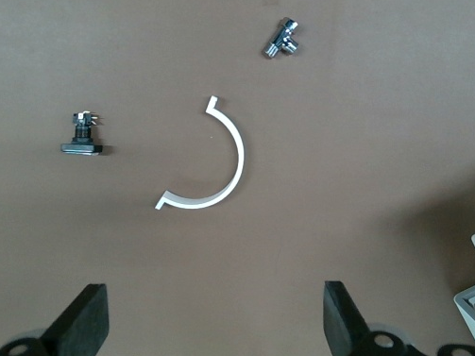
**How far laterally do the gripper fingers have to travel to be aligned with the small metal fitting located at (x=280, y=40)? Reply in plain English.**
Compared with the fingertips, the small metal fitting located at (x=280, y=40) sits off to the side by 6.7cm to the right.

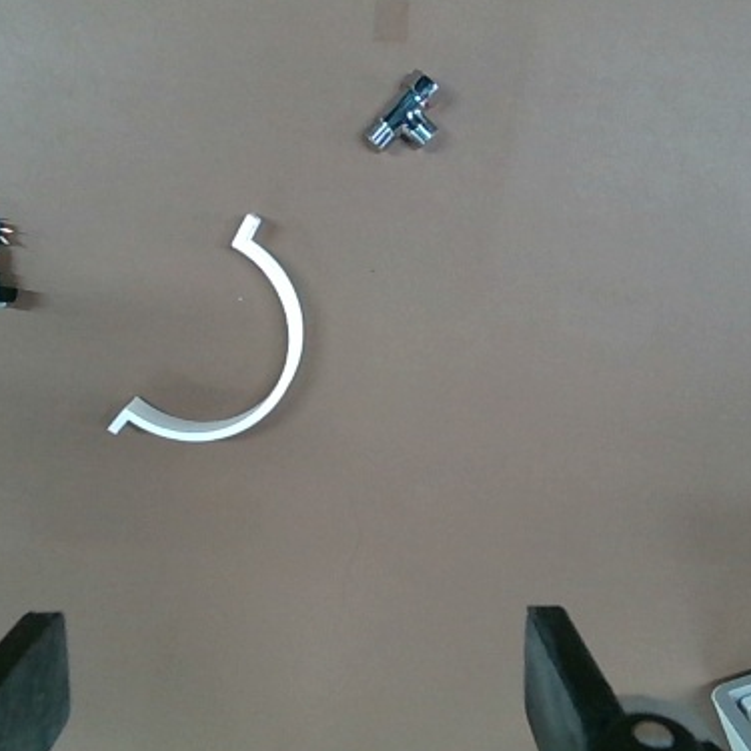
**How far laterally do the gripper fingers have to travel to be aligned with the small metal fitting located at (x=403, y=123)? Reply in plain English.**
Compared with the fingertips, the small metal fitting located at (x=403, y=123) sits off to the side by 4.8cm to the right.

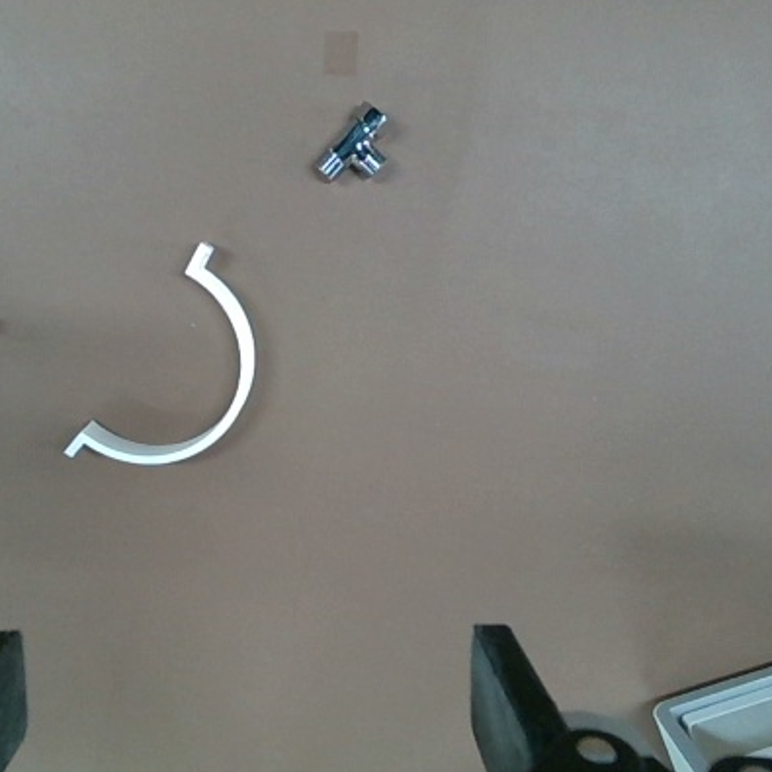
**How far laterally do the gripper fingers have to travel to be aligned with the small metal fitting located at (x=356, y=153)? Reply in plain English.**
Compared with the fingertips, the small metal fitting located at (x=356, y=153) sits off to the side by 5.0cm to the right.

